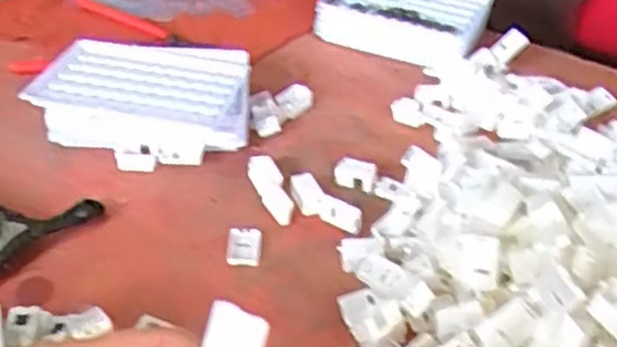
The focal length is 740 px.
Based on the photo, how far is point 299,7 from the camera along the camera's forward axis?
2.533ft

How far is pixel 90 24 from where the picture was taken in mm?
659

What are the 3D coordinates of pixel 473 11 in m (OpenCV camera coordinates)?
(0.144, -0.141, 0.643)

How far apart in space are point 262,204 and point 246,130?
2.64 inches

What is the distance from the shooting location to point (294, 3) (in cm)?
76.2

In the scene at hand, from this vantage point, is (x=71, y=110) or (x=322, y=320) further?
(x=71, y=110)

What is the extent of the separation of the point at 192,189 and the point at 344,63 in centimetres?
21.1

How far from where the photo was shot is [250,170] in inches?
18.98

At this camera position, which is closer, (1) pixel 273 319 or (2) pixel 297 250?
(1) pixel 273 319

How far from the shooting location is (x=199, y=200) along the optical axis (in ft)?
1.530

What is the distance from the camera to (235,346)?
207 mm

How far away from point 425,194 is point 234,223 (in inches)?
4.65

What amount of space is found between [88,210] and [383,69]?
0.277m

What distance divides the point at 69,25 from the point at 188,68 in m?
0.176

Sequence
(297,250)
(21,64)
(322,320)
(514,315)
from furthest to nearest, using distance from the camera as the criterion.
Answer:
(21,64) → (297,250) → (322,320) → (514,315)

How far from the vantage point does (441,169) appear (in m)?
0.455

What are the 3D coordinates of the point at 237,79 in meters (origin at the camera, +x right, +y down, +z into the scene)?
(-0.049, -0.066, 0.519)

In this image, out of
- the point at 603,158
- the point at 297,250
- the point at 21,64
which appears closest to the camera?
the point at 297,250

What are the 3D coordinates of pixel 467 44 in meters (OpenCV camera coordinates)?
(0.129, -0.105, 0.601)

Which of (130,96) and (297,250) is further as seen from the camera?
(130,96)

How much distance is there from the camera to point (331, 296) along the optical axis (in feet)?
1.320

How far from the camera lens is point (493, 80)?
22.03 inches

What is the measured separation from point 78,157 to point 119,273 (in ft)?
0.359
